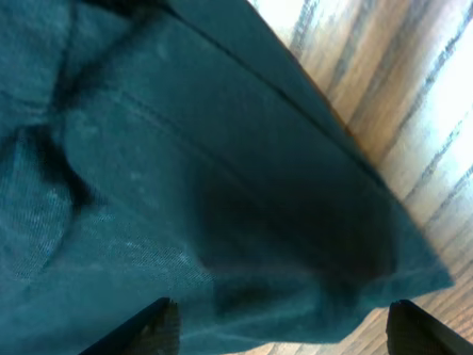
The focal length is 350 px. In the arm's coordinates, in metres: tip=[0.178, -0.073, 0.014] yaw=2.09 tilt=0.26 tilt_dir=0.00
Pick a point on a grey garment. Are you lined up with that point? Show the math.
Grey garment: pixel (165, 177)
Spot straight below the gripper: (291, 258)
Offset right in the picture ≈ -0.037 m
Offset up in the picture ≈ 0.027 m
Picture right, in the arm's axes = (cos(yaw), sin(yaw)) = (cos(2.09), sin(2.09)) = (-0.496, 0.868)
Picture up, in the arm's axes = (-sin(yaw), cos(yaw)) = (-0.868, -0.496)
Move = offset right * picture right + offset up * picture up = -0.037 * (-0.496, 0.868) + 0.027 * (-0.868, -0.496) = (-0.005, -0.046) m
Target = tip + move = (0.178, -0.073) + (-0.005, -0.046) = (0.173, -0.119) m
Distance to move = sqrt((-0.005)^2 + (-0.046)^2) = 0.046 m
Lined up (within 0.02 m)? 0.046 >= 0.02, so no
